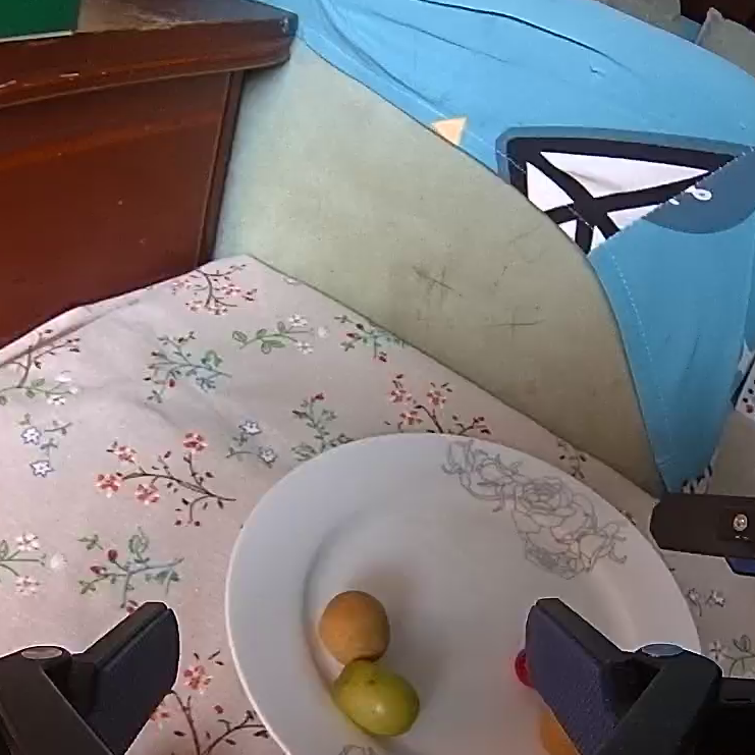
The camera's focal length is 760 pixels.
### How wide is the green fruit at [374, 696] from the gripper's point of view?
Roughly 3.0 cm

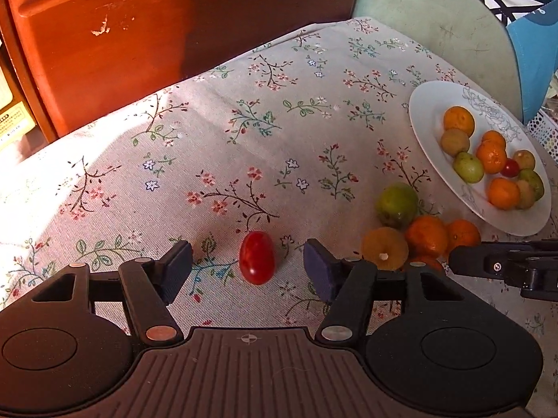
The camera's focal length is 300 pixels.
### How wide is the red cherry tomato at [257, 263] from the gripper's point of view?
Roughly 1.9 cm

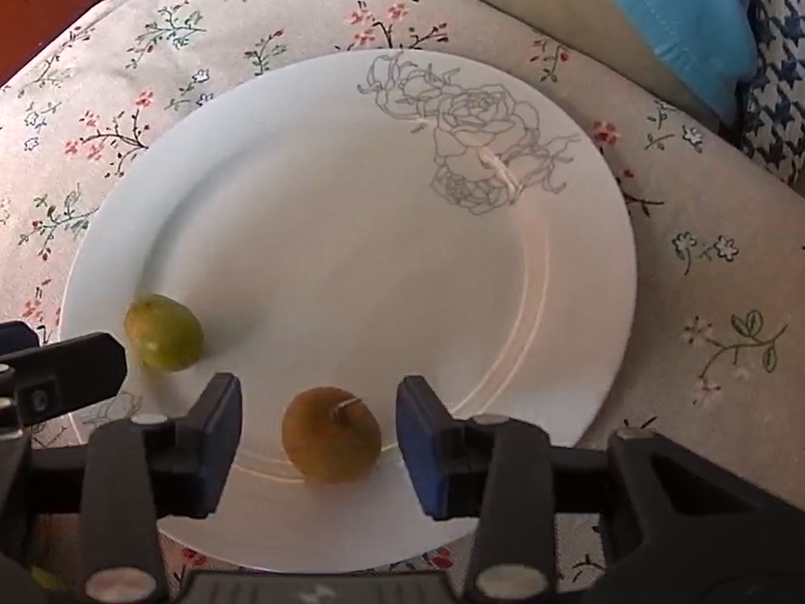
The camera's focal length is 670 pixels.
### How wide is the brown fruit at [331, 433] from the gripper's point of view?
Roughly 2.6 cm

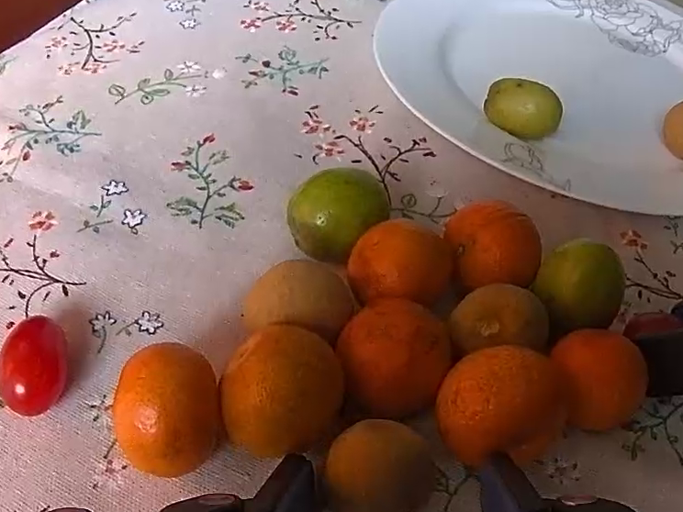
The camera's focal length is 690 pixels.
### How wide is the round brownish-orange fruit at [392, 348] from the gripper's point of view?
Roughly 2.9 cm

